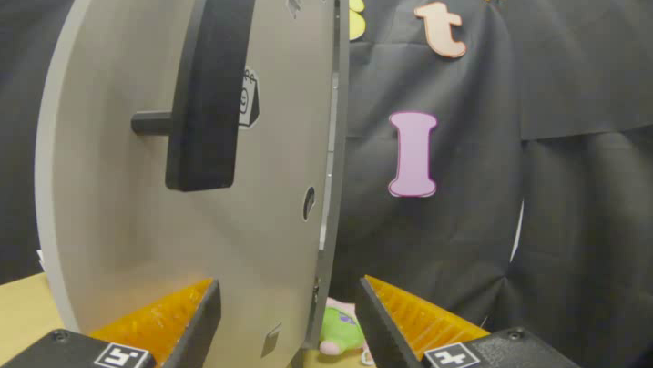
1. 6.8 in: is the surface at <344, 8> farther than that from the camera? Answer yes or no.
Yes
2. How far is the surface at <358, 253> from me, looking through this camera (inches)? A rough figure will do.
About 38 in.
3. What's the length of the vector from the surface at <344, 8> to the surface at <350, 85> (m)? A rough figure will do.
About 0.56 m.
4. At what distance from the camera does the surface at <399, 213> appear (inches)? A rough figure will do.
Somewhere near 38 in.
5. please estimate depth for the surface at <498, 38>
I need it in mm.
Around 930 mm.
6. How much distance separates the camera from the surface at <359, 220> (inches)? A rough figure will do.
It's 38 in away.
